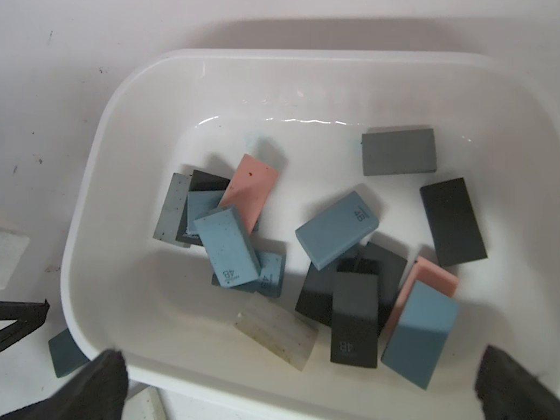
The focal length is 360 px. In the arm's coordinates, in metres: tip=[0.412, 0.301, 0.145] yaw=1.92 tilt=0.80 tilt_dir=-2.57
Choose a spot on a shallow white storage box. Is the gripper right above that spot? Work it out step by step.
Shallow white storage box: at (318, 66)
Where the gripper would land: (345, 325)
Error right in the image: about -0.007 m
Error up in the image: about 0.129 m
Image right, in the arm's axes = (cos(yaw), sin(yaw)) = (cos(1.92), sin(1.92)) = (-0.342, 0.940)
Image up, in the arm's axes = (-sin(yaw), cos(yaw)) = (-0.940, -0.342)
Move = error right * image right + error up * image up = -0.007 * (-0.342, 0.940) + 0.129 * (-0.940, -0.342) = (-0.119, -0.051) m
Goal = tip + move = (0.412, 0.301) + (-0.119, -0.051) = (0.293, 0.250) m
Length of the move = sqrt((-0.119)^2 + (-0.051)^2) = 0.129 m
Lined up (within 0.02 m)? 0.129 >= 0.02, so no
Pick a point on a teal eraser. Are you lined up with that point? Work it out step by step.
Teal eraser: at (67, 352)
Where the gripper would land: (345, 325)
Error right in the image: about -0.188 m
Error up in the image: about -0.022 m
Image right, in the arm's axes = (cos(yaw), sin(yaw)) = (cos(1.92), sin(1.92)) = (-0.342, 0.940)
Image up, in the arm's axes = (-sin(yaw), cos(yaw)) = (-0.940, -0.342)
Move = error right * image right + error up * image up = -0.188 * (-0.342, 0.940) + (-0.022) * (-0.940, -0.342) = (0.085, -0.169) m
Goal = tip + move = (0.412, 0.301) + (0.085, -0.169) = (0.497, 0.132) m
Length of the move = sqrt(0.085^2 + (-0.169)^2) = 0.189 m
Lined up (within 0.02 m)? 0.189 >= 0.02, so no
